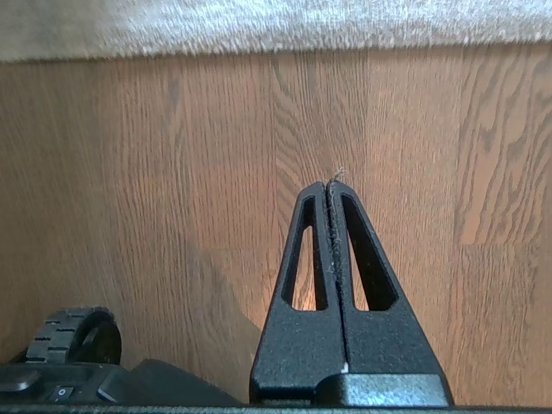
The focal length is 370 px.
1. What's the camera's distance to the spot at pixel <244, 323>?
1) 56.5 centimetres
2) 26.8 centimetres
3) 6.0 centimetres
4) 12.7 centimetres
1)
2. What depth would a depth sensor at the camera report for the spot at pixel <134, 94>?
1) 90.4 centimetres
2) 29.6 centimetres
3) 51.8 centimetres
3)
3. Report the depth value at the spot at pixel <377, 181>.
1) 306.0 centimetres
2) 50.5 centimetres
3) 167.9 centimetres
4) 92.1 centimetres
2)
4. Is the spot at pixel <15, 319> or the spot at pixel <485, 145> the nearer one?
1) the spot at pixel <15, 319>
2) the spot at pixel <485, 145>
2)
